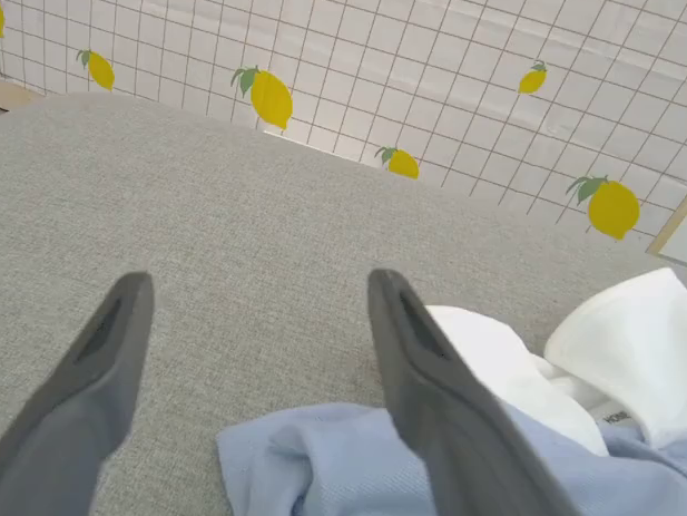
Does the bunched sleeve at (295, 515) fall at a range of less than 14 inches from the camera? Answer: yes
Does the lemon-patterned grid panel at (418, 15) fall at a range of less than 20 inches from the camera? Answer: no
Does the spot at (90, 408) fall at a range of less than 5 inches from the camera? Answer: yes
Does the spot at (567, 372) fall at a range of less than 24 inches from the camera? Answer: yes
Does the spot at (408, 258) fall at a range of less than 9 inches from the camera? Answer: no
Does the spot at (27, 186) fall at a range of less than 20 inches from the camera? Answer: yes
